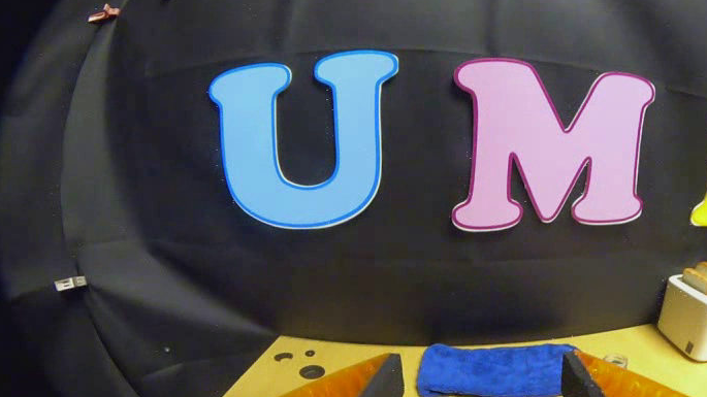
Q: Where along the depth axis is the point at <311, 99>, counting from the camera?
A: Approximately 48.6 centimetres.
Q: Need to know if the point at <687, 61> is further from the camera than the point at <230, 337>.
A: Nope
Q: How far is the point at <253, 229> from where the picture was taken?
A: It's about 57.2 centimetres away.
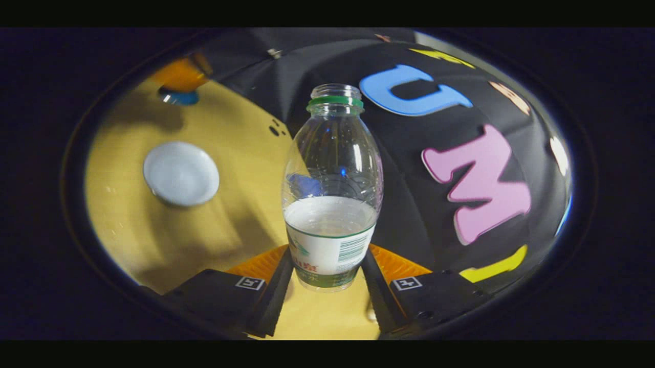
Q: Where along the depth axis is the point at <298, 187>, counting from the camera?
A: Approximately 9.2 centimetres.
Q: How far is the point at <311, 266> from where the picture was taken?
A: It's about 11.0 centimetres away.
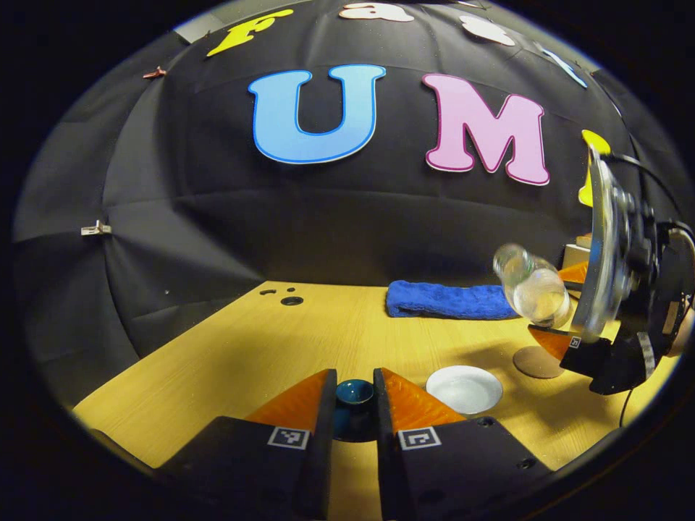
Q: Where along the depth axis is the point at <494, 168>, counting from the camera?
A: Approximately 39.2 centimetres.
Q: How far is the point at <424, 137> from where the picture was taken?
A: It's about 39.8 centimetres away.
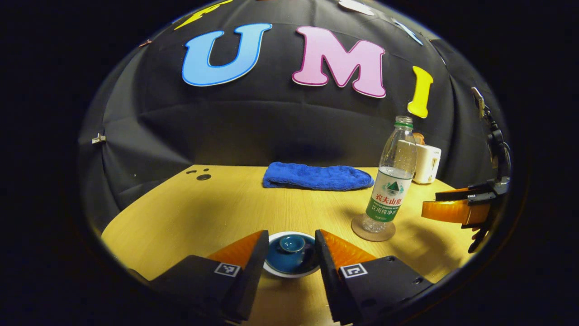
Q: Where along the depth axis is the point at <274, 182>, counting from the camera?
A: Approximately 39.3 centimetres.
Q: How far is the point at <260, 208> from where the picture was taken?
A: It's about 28.8 centimetres away.
